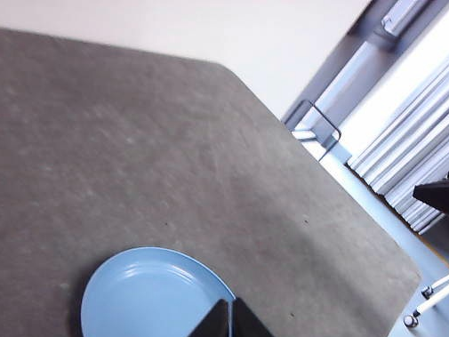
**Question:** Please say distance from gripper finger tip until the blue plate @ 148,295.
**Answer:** 14.2 inches.

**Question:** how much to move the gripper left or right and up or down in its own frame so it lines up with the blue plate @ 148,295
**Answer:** 3.8 inches to the left / 7.1 inches down.

